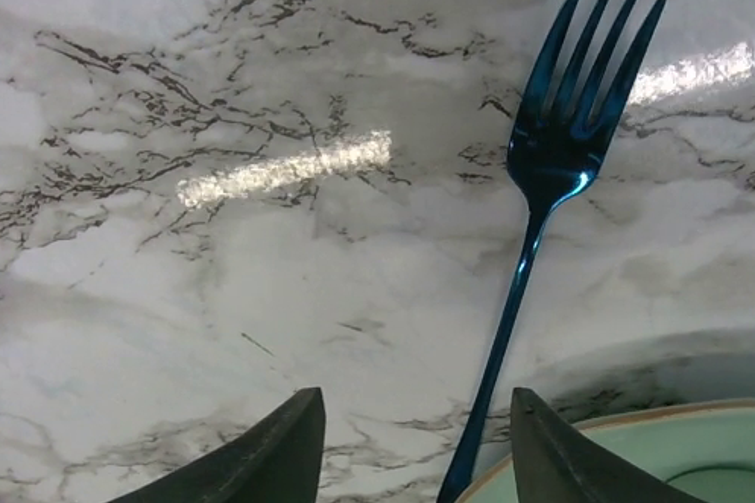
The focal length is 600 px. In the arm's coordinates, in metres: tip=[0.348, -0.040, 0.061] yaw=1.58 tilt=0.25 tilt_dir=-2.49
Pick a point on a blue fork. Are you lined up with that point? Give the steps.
Blue fork: pixel (524, 263)
Spot straight below the gripper: (441, 294)
Error right in the picture ≈ 0.024 m
Error up in the picture ≈ 0.015 m
Picture right, in the arm's axes = (cos(yaw), sin(yaw)) = (cos(1.58), sin(1.58)) = (-0.009, 1.000)
Picture up, in the arm's axes = (-sin(yaw), cos(yaw)) = (-1.000, -0.009)
Move = error right * picture right + error up * picture up = 0.024 * (-0.009, 1.000) + 0.015 * (-1.000, -0.009) = (-0.015, 0.024) m
Target = tip + move = (0.348, -0.040) + (-0.015, 0.024) = (0.333, -0.016) m
Length of the move = sqrt((-0.015)^2 + 0.024^2) = 0.028 m
Lined up (within 0.02 m)? 0.028 >= 0.02, so no
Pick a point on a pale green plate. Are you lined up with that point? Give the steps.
Pale green plate: pixel (740, 465)
Spot straight below the gripper: (441, 294)
Error right in the picture ≈ 0.104 m
Error up in the picture ≈ -0.058 m
Picture right, in the arm's axes = (cos(yaw), sin(yaw)) = (cos(1.58), sin(1.58)) = (-0.009, 1.000)
Picture up, in the arm's axes = (-sin(yaw), cos(yaw)) = (-1.000, -0.009)
Move = error right * picture right + error up * picture up = 0.104 * (-0.009, 1.000) + (-0.058) * (-1.000, -0.009) = (0.057, 0.105) m
Target = tip + move = (0.348, -0.040) + (0.057, 0.105) = (0.405, 0.065) m
Length of the move = sqrt(0.057^2 + 0.105^2) = 0.119 m
Lined up (within 0.02 m)? 0.119 >= 0.02, so no
